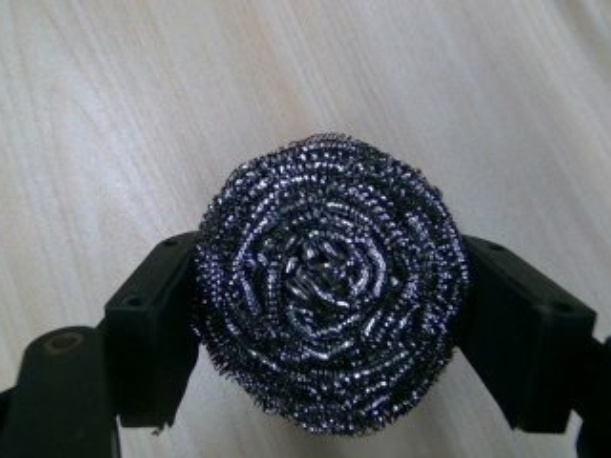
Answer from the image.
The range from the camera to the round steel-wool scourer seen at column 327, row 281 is 3.1 inches.
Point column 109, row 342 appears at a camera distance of 2.6 inches.
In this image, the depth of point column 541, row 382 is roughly 2.7 inches.
